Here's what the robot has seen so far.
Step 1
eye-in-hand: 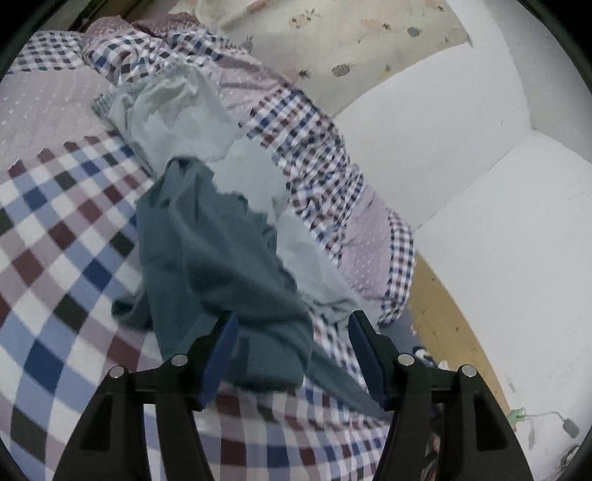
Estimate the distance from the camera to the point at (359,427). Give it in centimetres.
31.9 cm
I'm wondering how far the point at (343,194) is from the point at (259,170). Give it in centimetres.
49.4 cm
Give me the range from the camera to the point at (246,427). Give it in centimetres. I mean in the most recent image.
15.6 cm
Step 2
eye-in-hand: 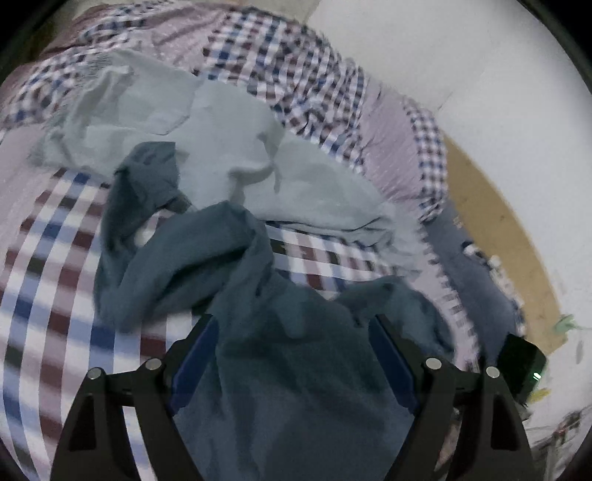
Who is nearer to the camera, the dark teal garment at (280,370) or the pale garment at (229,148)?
the dark teal garment
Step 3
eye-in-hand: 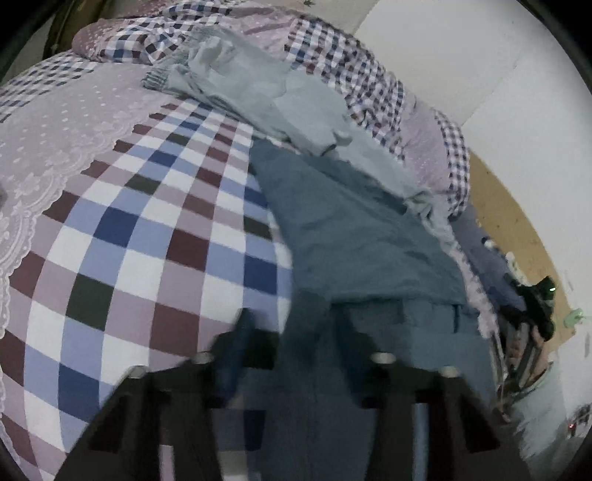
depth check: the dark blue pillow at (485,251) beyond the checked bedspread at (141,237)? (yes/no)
yes
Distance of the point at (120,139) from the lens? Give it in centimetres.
15.4 cm
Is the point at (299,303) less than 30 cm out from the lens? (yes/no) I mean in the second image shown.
yes
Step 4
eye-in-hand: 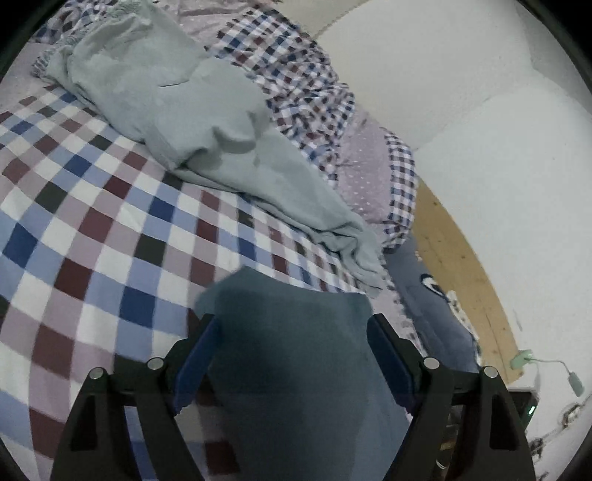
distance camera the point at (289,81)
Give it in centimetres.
52.9 cm
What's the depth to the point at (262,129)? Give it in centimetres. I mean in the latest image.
38.4 cm
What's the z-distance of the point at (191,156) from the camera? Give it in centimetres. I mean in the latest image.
21.0 cm
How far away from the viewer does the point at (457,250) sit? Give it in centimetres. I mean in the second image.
70.6 cm
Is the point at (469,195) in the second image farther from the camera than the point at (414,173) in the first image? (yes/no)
no
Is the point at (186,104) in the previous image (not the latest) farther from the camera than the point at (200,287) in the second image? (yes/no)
yes
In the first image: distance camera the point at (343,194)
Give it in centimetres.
86.1 cm
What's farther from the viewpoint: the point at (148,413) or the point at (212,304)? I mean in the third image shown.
the point at (212,304)
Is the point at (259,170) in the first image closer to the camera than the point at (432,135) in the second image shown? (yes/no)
yes
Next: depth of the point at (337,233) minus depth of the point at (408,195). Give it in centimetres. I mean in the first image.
-56.3 cm
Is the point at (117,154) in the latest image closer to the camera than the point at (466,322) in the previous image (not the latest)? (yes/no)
yes
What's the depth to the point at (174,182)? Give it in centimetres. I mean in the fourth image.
20.7 cm
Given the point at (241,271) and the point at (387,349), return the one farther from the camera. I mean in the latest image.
the point at (241,271)
